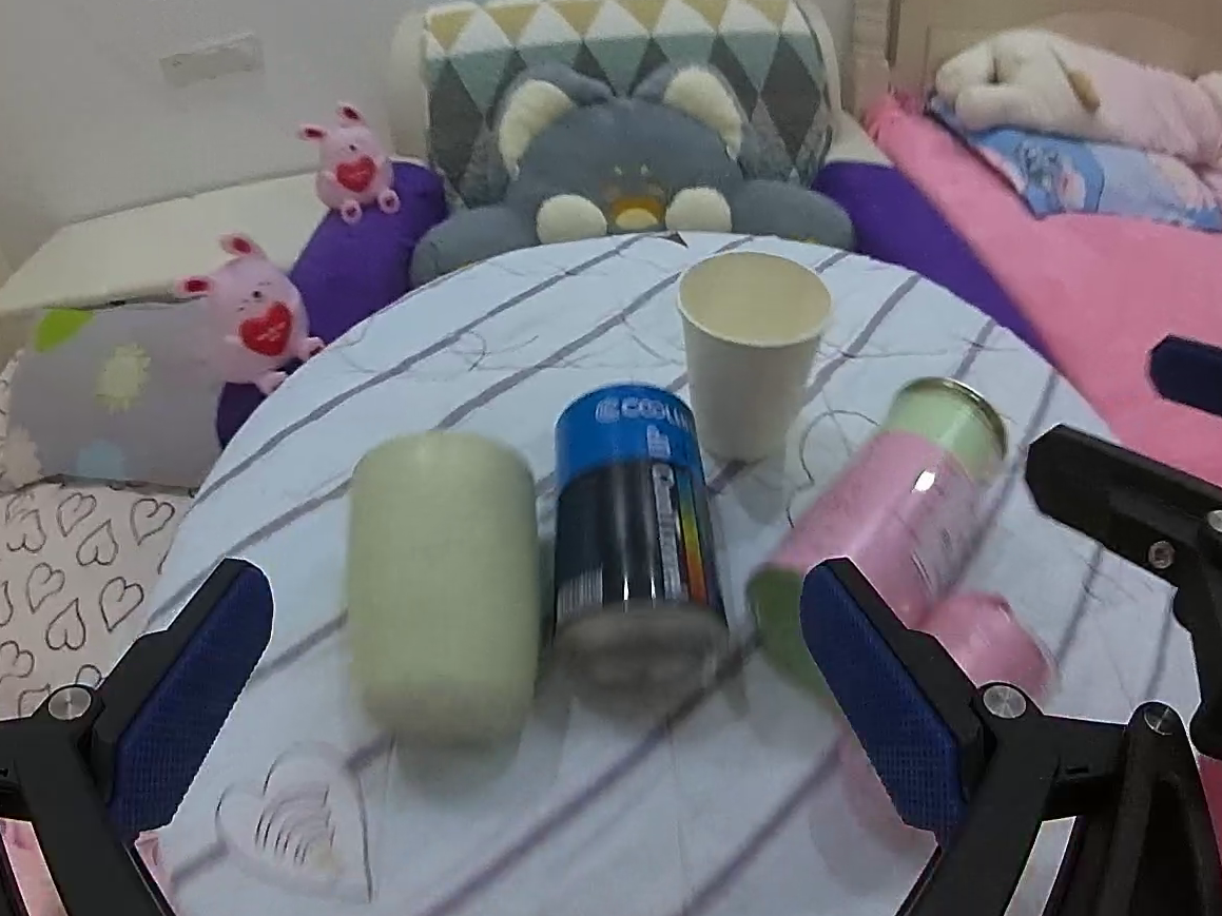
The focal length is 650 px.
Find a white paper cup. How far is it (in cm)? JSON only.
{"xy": [754, 315], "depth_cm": 28.5}
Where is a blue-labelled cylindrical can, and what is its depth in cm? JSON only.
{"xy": [637, 590], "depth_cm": 20.6}
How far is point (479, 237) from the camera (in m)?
0.869
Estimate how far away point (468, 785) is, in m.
0.207
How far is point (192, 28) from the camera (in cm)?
105.3
